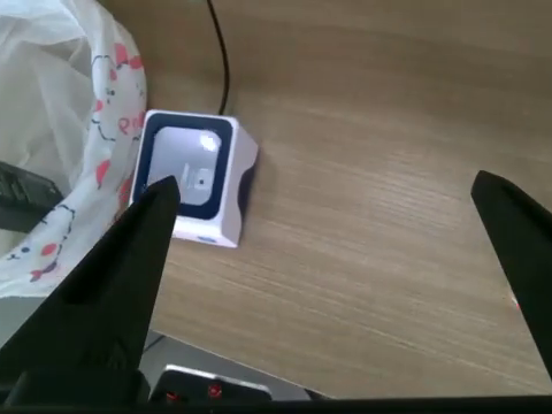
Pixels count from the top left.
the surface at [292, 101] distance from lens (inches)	15.4
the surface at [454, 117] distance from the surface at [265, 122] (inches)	7.4
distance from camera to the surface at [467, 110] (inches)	13.8
